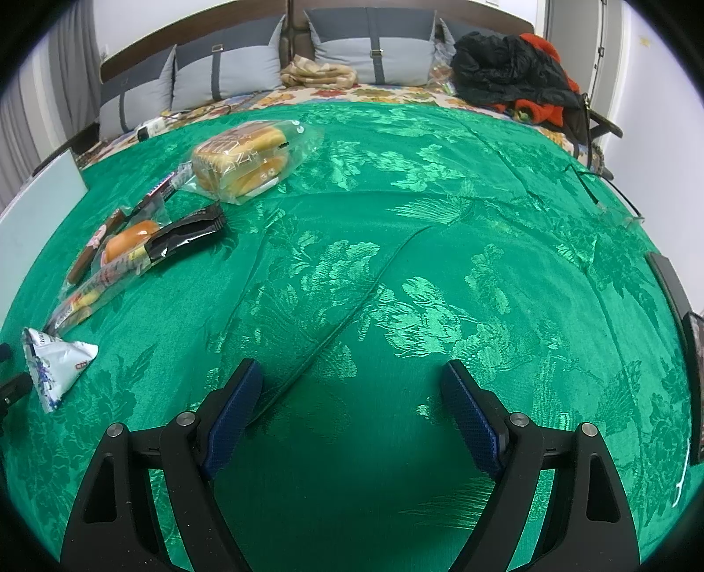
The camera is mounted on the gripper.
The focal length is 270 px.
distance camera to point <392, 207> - 8 inches
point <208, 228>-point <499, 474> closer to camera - point <499, 474>
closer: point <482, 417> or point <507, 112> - point <482, 417>
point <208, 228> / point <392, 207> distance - 5 inches
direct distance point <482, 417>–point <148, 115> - 63 inches
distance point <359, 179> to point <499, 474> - 9 inches
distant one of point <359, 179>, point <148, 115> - point <148, 115>
